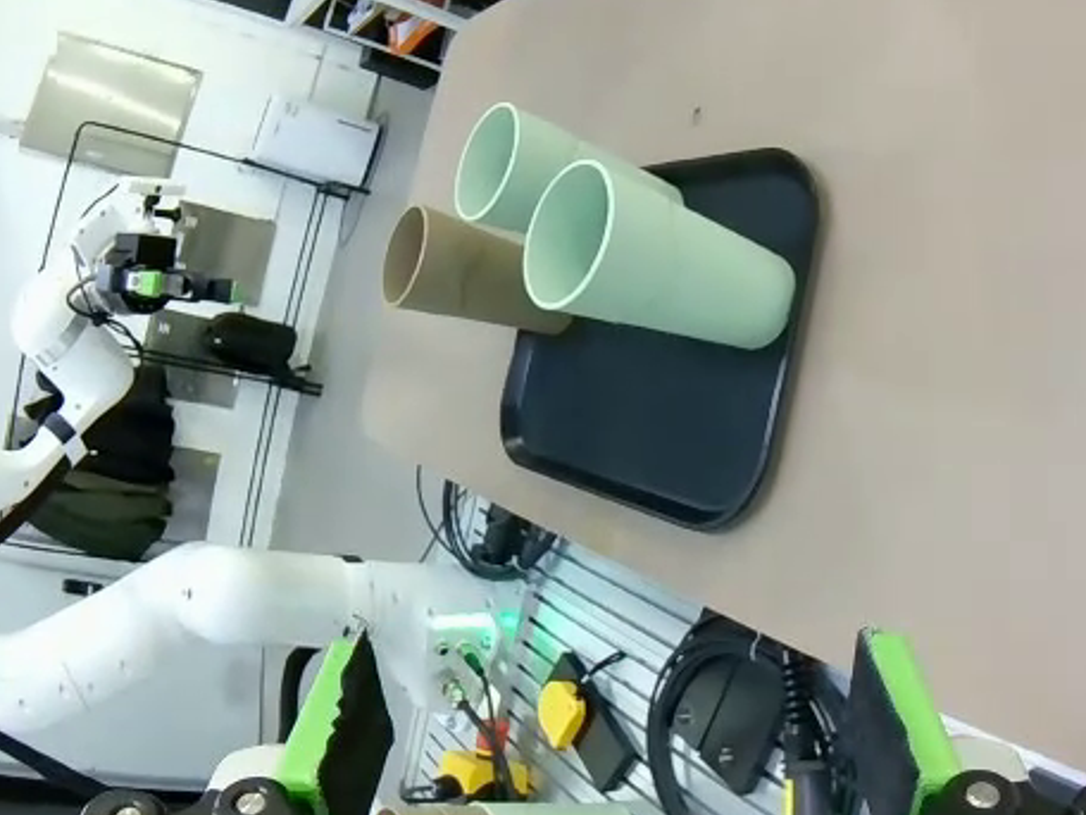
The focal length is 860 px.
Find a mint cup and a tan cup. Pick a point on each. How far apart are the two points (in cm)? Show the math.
Mint cup: at (620, 256), depth: about 44.6 cm
Tan cup: at (451, 268), depth: about 65.9 cm
Gap across the image: about 13.0 cm
Depth gap = 65.9 - 44.6 = 21.3 cm
Straight-line distance = sqrt(gap across the image^2 + depth gap^2) = sqrt(13.0^2 + 21.3^2) = 25.0 cm
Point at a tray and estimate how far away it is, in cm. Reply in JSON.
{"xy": [656, 422], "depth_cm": 63.1}
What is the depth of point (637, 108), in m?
0.726
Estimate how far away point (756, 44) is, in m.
0.613
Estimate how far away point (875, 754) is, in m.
0.120
